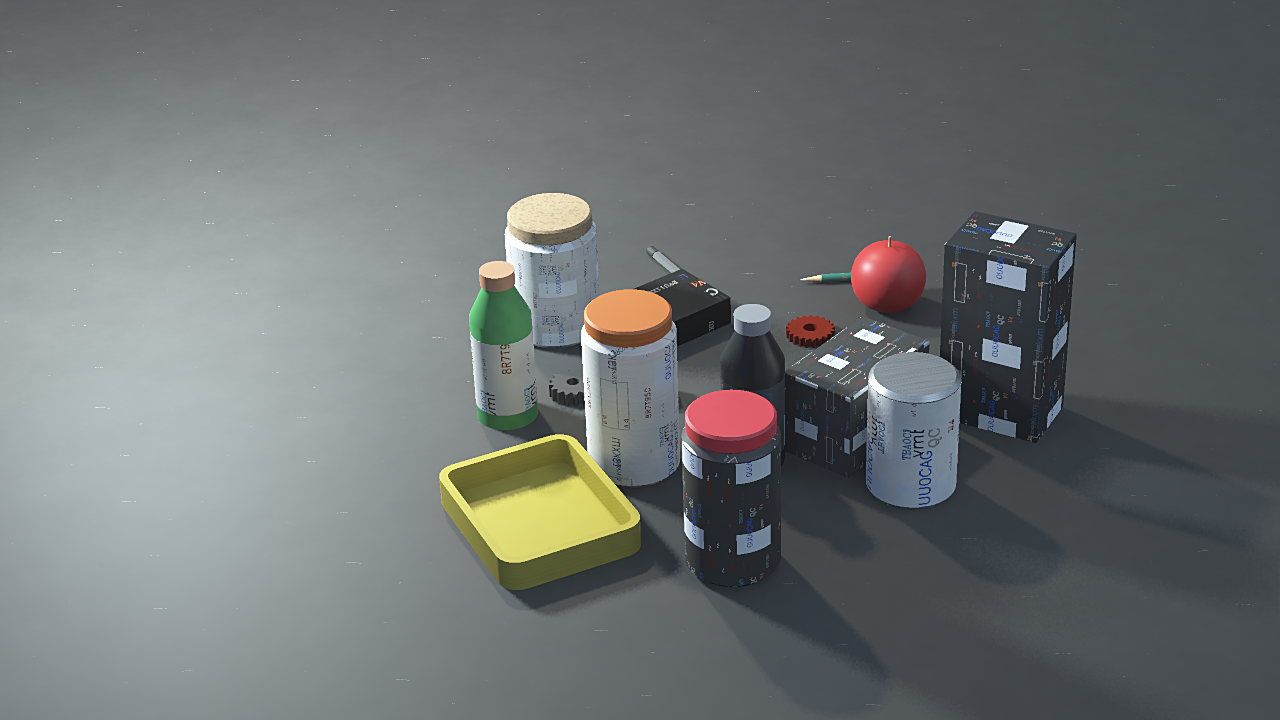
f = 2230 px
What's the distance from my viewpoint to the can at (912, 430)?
It's 1.77 metres away.

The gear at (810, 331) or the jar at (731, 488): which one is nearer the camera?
The jar is closest.

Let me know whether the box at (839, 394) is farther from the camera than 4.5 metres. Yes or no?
no

